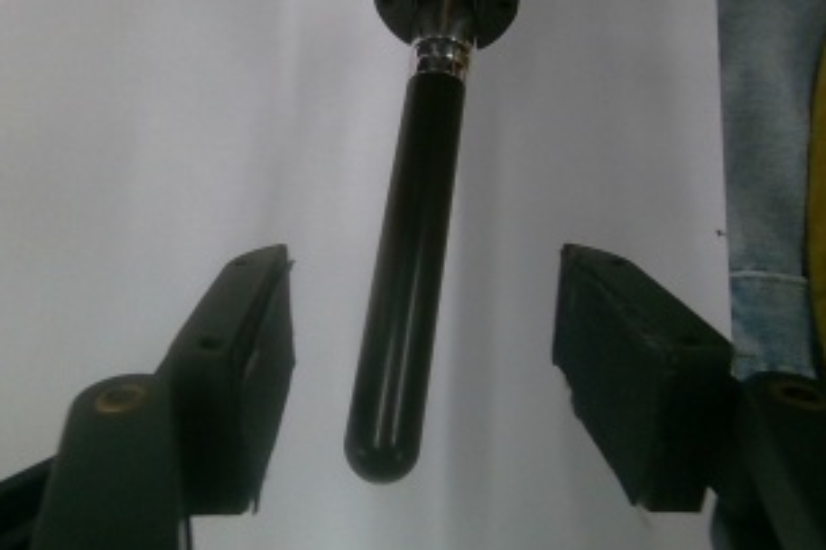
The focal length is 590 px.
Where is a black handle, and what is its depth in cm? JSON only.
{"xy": [391, 394], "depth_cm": 7.5}
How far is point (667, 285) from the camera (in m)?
0.177
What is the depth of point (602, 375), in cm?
8.5
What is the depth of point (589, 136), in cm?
19.0
